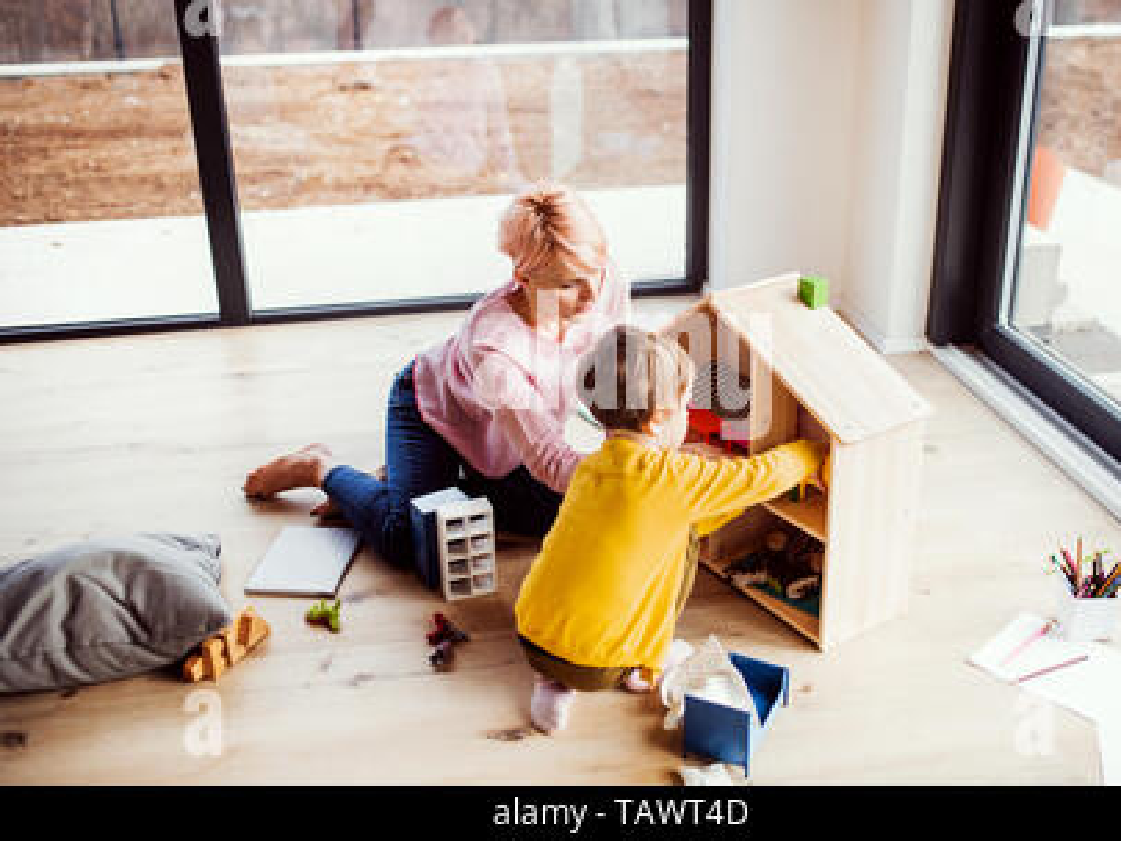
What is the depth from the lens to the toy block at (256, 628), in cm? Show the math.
Edge pixels: (250, 608), (250, 649)
Physical size parallel to the image plane ~ 7.1 cm
Apparent size = 649 - 608 = 41 px
Focal length ~ 1240 px
Depth = focal length * physical size / apparent size = 1240 * 7.1 / 41 = 214.7 cm
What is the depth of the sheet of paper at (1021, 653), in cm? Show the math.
Edge pixels: (969, 662), (1088, 648)
Physical size parallel to the image plane ~ 20.5 cm
Apparent size = sqrt((1088 - 969)**2 + (662 - 648)**2) = 120 px
Depth = focal length * physical size / apparent size = 1240 * 20.5 / 120 = 211.8 cm
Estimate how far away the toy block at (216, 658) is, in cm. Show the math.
Edge pixels: (213, 637), (216, 680)
Physical size parallel to the image plane ~ 7.2 cm
Apparent size = sqrt((216 - 213)**2 + (680 - 637)**2) = 43 px
Depth = focal length * physical size / apparent size = 1240 * 7.2 / 43 = 207.6 cm
